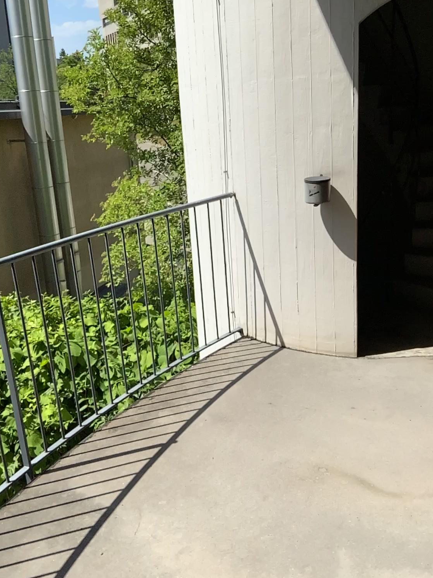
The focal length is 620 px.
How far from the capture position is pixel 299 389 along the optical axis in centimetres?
356

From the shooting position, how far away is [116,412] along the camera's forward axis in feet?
11.0

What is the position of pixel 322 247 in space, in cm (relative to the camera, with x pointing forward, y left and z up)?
(381, -65, 26)

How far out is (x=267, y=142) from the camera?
3827 millimetres

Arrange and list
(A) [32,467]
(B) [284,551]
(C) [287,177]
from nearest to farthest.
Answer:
1. (B) [284,551]
2. (A) [32,467]
3. (C) [287,177]

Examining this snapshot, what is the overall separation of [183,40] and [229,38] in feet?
1.65

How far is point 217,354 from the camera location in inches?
161

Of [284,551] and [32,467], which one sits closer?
[284,551]

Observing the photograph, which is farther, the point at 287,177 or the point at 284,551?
the point at 287,177

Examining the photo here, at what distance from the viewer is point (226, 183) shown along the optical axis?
165 inches

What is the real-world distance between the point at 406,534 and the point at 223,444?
0.98 meters

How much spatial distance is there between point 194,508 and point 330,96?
2345 mm

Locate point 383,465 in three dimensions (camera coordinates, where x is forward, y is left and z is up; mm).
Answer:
(2790, -748, -788)

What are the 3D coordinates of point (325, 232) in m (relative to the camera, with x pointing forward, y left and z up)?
(3.77, -0.67, 0.35)

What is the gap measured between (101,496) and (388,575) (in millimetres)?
1211

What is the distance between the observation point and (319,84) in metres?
3.53

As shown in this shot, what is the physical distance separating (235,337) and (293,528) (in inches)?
79.9

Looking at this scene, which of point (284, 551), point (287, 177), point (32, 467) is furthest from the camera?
point (287, 177)

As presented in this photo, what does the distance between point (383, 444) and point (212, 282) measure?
1791mm

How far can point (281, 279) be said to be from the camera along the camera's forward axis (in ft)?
13.2

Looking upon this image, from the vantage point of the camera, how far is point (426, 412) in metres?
3.21

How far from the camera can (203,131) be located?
14.1 feet
